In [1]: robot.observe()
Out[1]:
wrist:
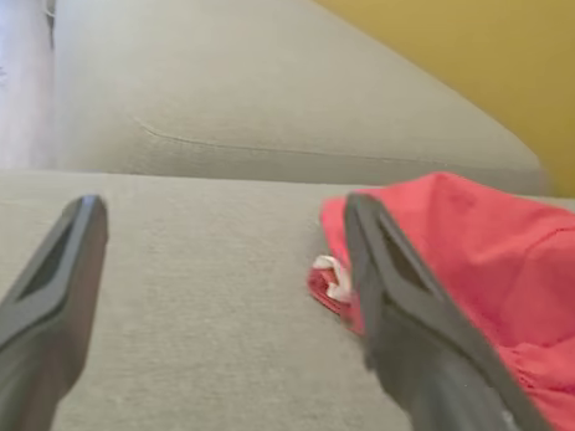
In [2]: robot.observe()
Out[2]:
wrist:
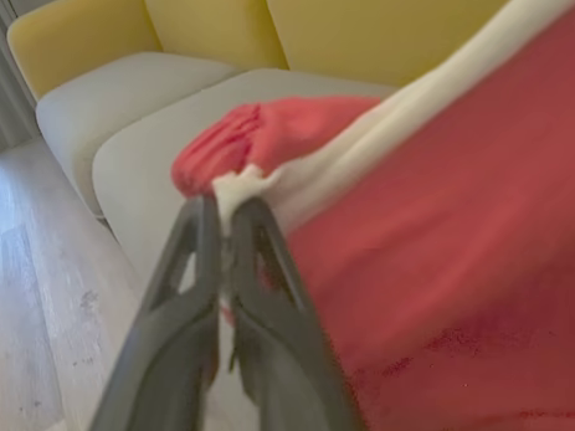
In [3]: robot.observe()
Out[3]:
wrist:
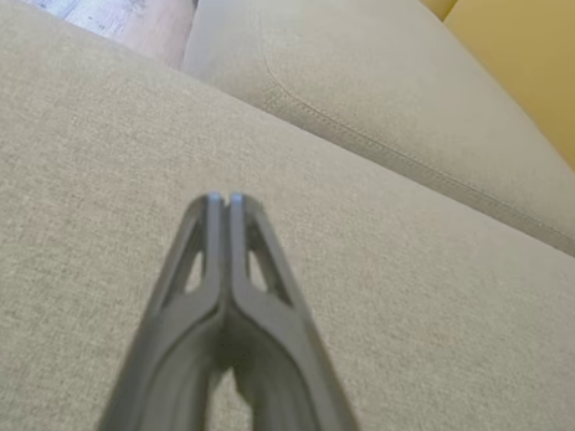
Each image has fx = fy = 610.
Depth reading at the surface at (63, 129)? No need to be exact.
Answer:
Measured from the camera, the surface at (63, 129) is 11 inches away.
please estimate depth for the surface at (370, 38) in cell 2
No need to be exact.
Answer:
Looking through the camera, the surface at (370, 38) in cell 2 is about 49 inches away.
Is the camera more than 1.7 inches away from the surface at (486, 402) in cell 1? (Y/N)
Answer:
Y
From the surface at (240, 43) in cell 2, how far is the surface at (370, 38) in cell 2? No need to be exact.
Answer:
The estimated distance from the surface at (370, 38) in cell 2 to the surface at (240, 43) in cell 2 is 26 inches.
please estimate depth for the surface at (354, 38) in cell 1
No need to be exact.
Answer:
The surface at (354, 38) in cell 1 sits 41 inches from the camera.
